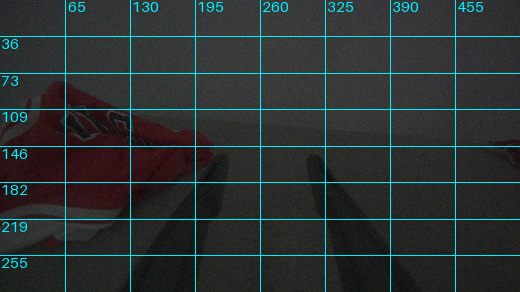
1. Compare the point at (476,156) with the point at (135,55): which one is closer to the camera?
The point at (476,156)
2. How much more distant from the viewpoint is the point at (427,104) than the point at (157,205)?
About 39.3 centimeters
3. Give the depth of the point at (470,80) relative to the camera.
About 57.1 centimeters
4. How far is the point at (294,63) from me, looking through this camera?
About 53.4 centimeters
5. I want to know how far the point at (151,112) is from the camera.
About 58.2 centimeters
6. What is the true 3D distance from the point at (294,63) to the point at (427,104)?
About 45.5 centimeters
